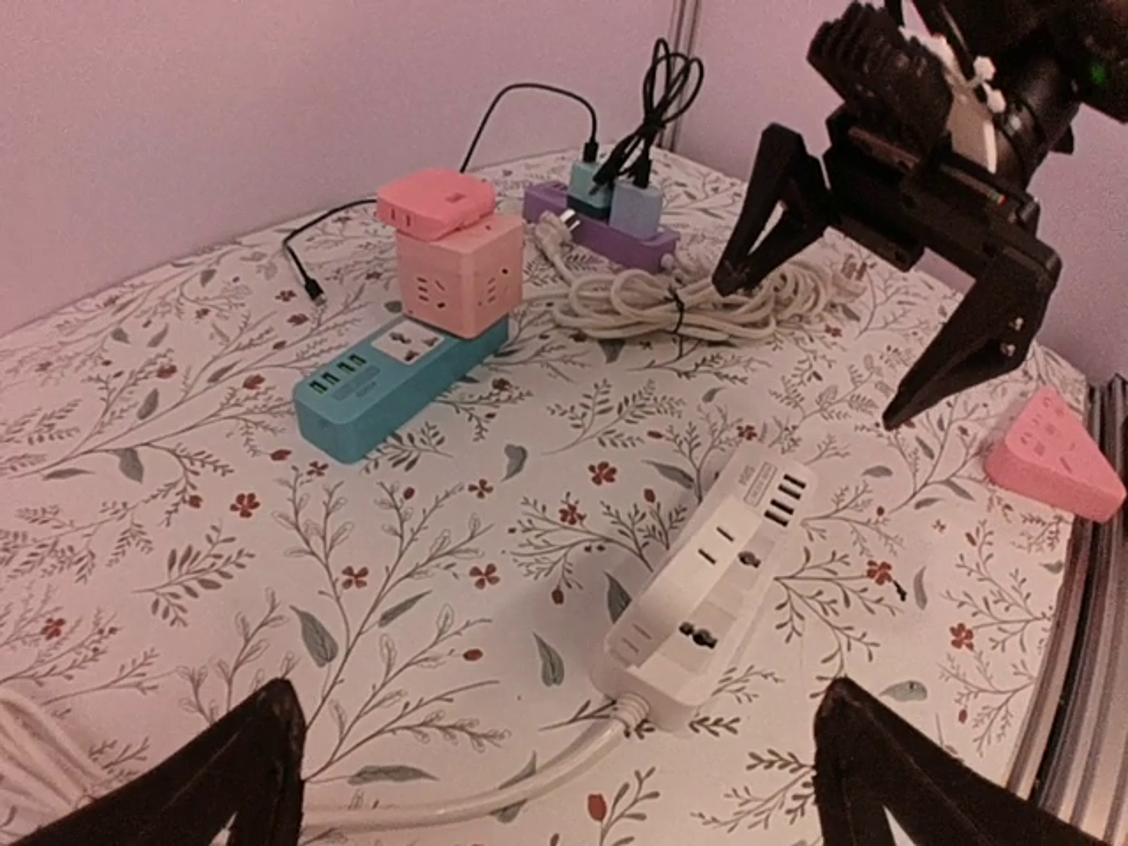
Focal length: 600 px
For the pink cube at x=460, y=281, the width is 3.1 inches.
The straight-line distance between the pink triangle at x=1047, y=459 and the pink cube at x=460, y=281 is 16.8 inches.
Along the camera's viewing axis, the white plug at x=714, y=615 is 9.4 inches out.
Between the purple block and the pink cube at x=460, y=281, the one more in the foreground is the pink cube.
